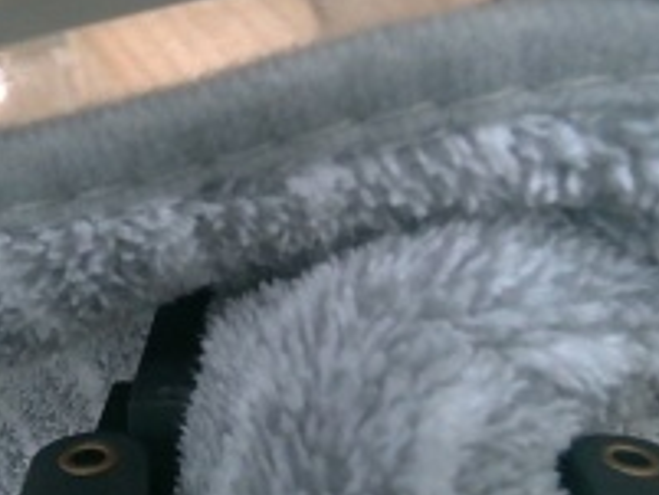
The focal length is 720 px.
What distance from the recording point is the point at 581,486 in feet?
0.230

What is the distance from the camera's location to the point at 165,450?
7.4 centimetres

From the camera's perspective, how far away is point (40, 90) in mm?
152

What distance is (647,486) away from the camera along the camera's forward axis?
7.0 centimetres

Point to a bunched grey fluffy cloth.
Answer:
(408, 401)

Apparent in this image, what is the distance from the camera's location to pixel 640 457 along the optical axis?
7.5cm

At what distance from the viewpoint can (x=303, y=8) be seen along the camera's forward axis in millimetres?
161

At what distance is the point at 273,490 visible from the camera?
0.065 meters
